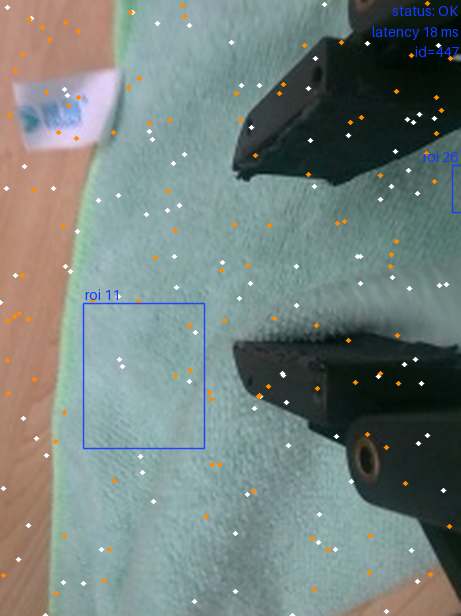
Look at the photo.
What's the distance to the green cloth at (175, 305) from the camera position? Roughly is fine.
Approximately 17 cm
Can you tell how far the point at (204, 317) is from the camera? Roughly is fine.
Approximately 16 cm
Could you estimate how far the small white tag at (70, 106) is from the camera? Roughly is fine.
Approximately 18 cm
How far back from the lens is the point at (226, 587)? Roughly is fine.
Approximately 14 cm
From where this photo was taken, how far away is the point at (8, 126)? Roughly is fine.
Approximately 20 cm
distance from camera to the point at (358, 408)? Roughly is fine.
Approximately 7 cm
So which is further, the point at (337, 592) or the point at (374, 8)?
The point at (337, 592)
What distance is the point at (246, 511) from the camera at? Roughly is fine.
Approximately 13 cm
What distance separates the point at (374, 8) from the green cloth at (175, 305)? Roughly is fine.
Approximately 11 cm
